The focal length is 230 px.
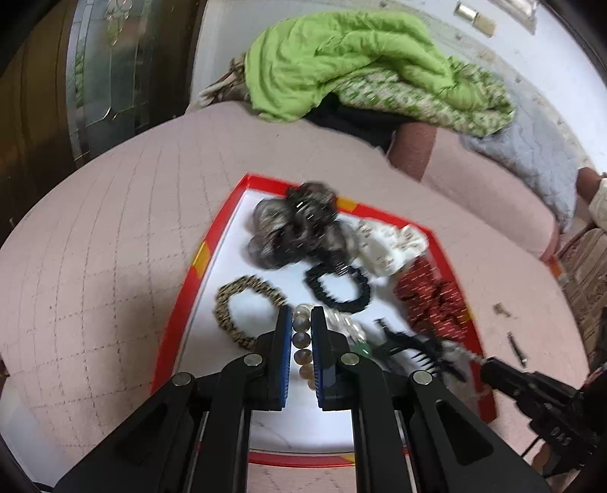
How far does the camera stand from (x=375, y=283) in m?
0.222

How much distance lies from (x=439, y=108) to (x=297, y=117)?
0.393 metres

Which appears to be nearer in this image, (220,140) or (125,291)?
(125,291)

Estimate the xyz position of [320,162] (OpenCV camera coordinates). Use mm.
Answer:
(35, -168, 412)

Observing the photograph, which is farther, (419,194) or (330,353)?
(419,194)

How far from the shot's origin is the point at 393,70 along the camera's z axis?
0.490 m

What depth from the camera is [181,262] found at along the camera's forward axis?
18.6cm

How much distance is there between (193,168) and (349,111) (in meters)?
0.464

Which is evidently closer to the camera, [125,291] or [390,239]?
[125,291]

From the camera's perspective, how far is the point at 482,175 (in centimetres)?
50.1

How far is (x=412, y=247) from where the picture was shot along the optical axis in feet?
0.782

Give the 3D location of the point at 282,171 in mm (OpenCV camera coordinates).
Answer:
(-31, -127, 351)

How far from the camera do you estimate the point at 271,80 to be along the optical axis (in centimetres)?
46.5

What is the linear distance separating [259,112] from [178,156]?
28.0cm

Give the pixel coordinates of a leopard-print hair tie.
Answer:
[242, 299]

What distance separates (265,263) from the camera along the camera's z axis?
191 millimetres

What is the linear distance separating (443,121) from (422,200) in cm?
28.7

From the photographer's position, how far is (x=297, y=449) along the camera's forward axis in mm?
108
